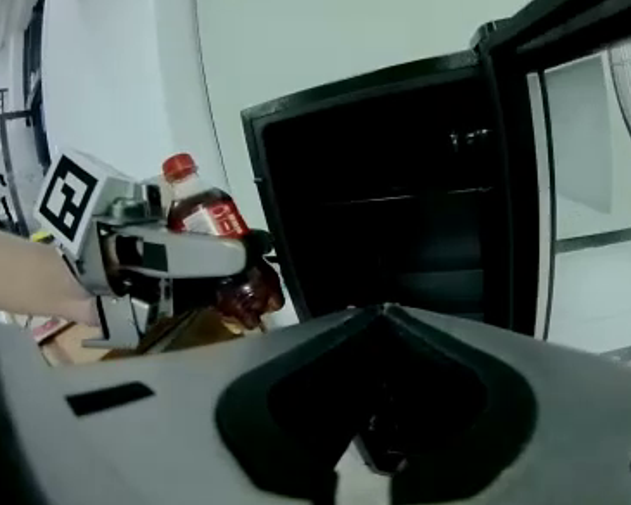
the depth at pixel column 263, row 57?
Approx. 87.4 cm

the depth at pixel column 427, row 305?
Approx. 69.7 cm

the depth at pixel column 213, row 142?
Approx. 117.5 cm

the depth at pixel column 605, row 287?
Approx. 59.0 cm

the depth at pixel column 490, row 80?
Approx. 17.4 cm

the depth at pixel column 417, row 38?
Approx. 59.7 cm

